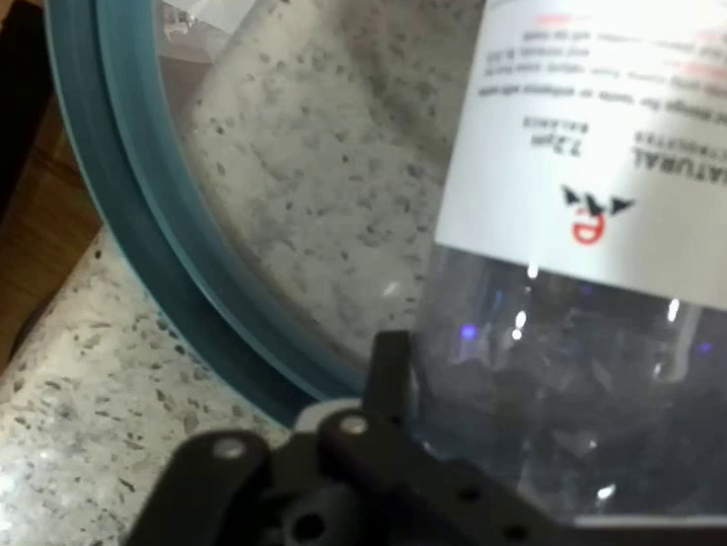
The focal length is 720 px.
bottle position in the image: (646, 137)
